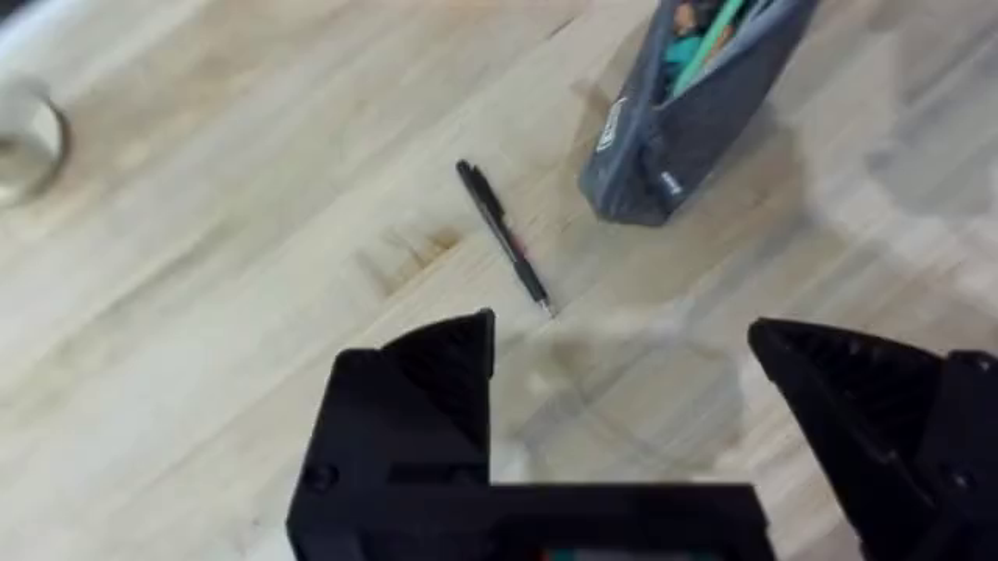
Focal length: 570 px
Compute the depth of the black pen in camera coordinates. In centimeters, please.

44.1

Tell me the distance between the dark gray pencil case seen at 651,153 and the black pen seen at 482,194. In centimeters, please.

13.6

